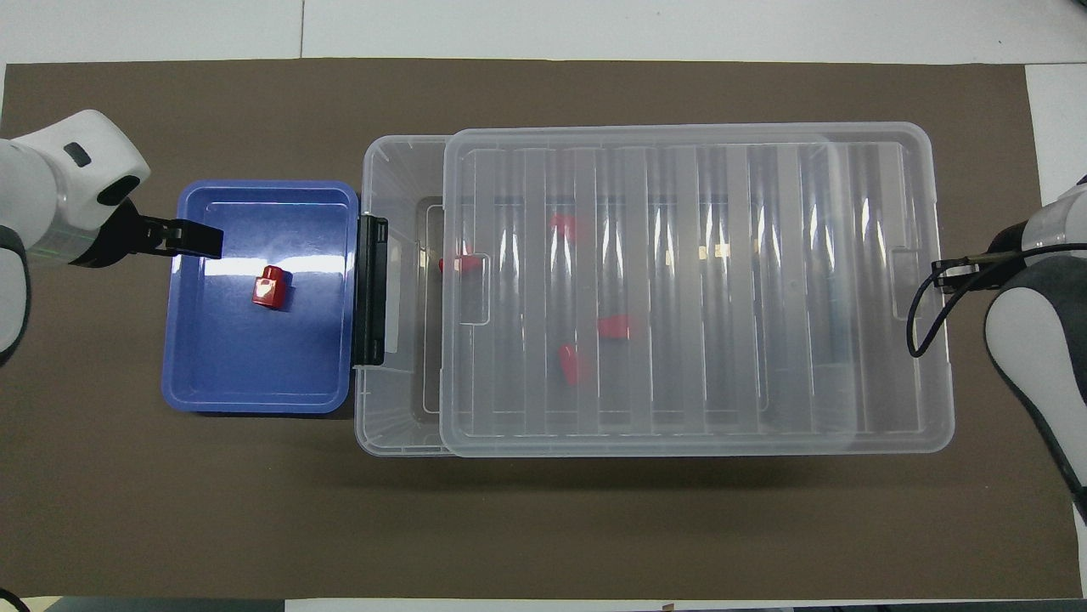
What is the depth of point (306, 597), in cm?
81.1
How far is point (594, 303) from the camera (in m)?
0.684
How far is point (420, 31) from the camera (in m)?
0.909
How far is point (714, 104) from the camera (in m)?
0.892
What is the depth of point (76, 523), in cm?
81.6
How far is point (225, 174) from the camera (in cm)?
87.8
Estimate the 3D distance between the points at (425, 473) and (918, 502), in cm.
70.2
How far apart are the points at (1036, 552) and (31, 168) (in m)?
1.208
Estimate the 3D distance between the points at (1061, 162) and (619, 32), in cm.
69.9
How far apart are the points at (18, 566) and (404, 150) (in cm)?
79.5
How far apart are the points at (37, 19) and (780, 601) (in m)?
1.427
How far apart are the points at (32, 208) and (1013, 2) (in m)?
1.276
